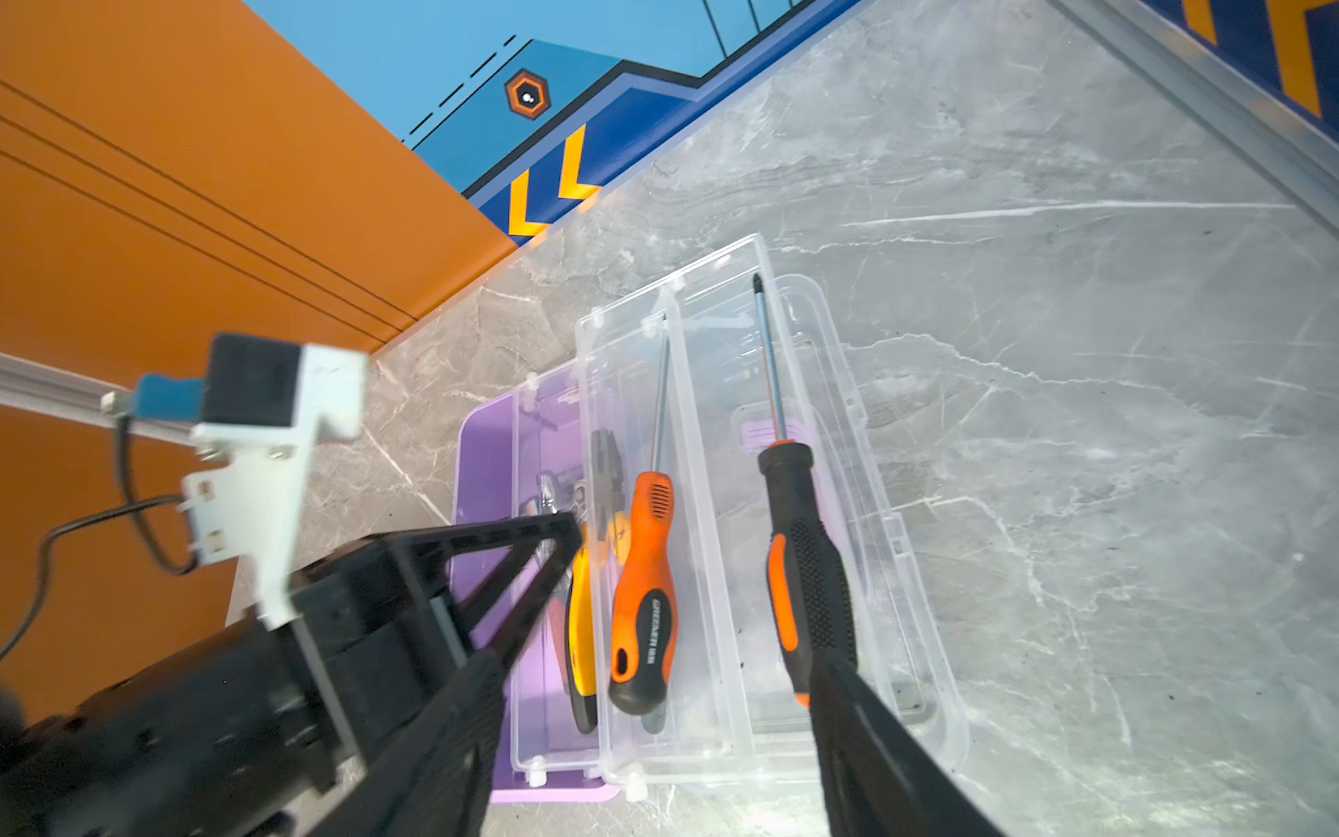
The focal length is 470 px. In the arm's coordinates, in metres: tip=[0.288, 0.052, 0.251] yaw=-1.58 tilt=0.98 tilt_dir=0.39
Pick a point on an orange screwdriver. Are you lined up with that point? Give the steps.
Orange screwdriver: at (646, 601)
Spot straight below the gripper: (790, 647)
Error right in the image ≈ -0.064 m
Error up in the image ≈ 0.016 m
Image right, in the arm's axes = (cos(yaw), sin(yaw)) = (cos(-1.58), sin(-1.58)) = (-0.009, -1.000)
Image up, in the arm's axes = (-sin(yaw), cos(yaw)) = (1.000, -0.009)
Move = error right · image right + error up · image up = -0.064 · (-0.009, -1.000) + 0.016 · (1.000, -0.009) = (0.017, 0.064) m
Goal = tip + move = (0.288, 0.052) + (0.017, 0.064) = (0.305, 0.116) m
Length of the move = √(0.017² + 0.064²) = 0.066 m
Lined up (within 0.02 m)? 0.066 ≥ 0.02, so no
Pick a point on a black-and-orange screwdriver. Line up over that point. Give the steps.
Black-and-orange screwdriver: at (803, 566)
Spot straight below the gripper: (790, 647)
Error right in the image ≈ 0.009 m
Error up in the image ≈ 0.027 m
Image right, in the arm's axes = (cos(yaw), sin(yaw)) = (cos(-1.58), sin(-1.58)) = (-0.009, -1.000)
Image up, in the arm's axes = (-sin(yaw), cos(yaw)) = (1.000, -0.009)
Move = error right · image right + error up · image up = 0.009 · (-0.009, -1.000) + 0.027 · (1.000, -0.009) = (0.027, -0.009) m
Goal = tip + move = (0.288, 0.052) + (0.027, -0.009) = (0.315, 0.043) m
Length of the move = √(0.027² + (-0.009)²) = 0.028 m
Lined up before the move (within 0.02 m)? 0.028 ≥ 0.02, so no
